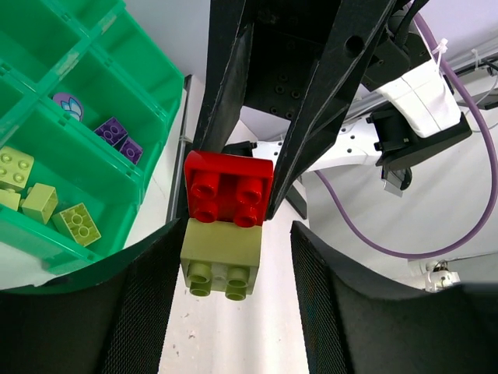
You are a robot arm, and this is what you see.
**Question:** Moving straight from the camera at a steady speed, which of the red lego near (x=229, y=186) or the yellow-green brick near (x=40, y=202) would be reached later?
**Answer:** the yellow-green brick

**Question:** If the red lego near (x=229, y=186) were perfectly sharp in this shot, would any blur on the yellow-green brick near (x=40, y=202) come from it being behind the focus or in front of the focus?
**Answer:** behind the focus

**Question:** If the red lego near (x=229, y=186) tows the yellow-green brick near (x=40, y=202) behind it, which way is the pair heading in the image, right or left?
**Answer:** right

